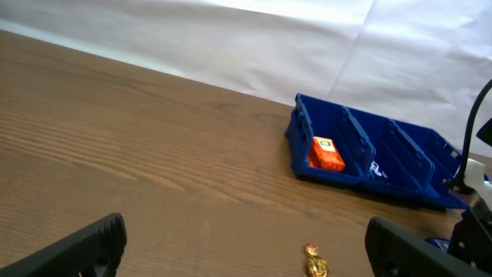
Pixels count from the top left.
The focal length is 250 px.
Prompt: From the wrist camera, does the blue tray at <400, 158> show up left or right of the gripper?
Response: right

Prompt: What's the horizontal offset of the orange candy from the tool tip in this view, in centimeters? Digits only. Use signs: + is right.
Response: 11.4

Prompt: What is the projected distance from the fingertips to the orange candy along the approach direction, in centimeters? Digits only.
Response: 26.8

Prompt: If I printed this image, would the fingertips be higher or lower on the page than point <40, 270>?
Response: higher

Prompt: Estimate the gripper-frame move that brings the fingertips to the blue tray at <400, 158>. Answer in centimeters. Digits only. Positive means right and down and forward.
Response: 25.9, 15.0, 31.8

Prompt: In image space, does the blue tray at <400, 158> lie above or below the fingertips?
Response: above

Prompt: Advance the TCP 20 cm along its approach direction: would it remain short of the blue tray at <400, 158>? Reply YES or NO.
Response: YES

